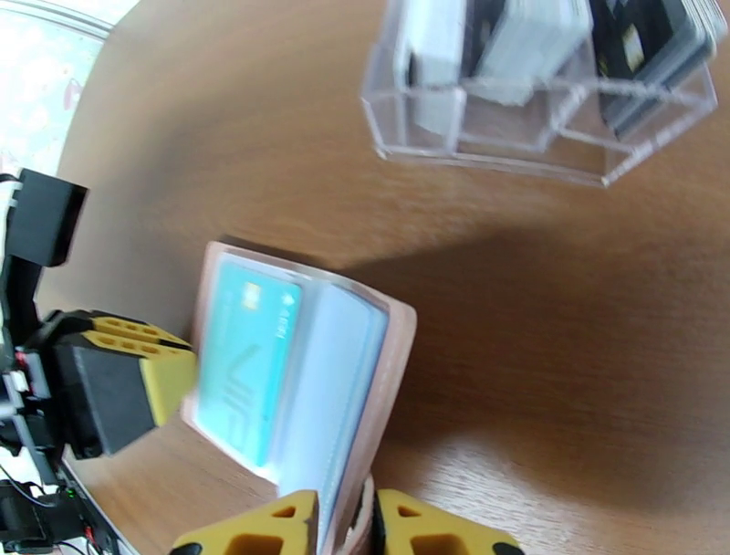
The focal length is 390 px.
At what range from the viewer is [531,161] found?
0.122m

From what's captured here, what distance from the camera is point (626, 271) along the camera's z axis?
0.105 m

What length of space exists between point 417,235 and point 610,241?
7.3cm

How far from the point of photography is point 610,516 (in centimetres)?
10.0

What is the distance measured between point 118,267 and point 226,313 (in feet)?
0.525

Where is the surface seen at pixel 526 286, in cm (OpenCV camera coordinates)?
(5.8, -0.6, 12.3)

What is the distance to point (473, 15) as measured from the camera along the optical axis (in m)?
0.080

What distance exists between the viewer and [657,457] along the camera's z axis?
94 mm

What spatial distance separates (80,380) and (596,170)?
0.736ft

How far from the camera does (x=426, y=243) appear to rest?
0.142 meters

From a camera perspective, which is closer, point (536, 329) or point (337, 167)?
point (536, 329)

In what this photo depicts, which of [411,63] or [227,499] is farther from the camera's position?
[227,499]

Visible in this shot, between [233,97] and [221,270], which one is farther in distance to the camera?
[233,97]

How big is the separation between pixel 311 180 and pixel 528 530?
0.577 ft

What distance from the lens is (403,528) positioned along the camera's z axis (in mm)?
68

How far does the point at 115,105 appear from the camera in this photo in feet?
1.042

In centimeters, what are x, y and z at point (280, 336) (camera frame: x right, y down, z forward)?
(-3.3, 1.4, 16.0)
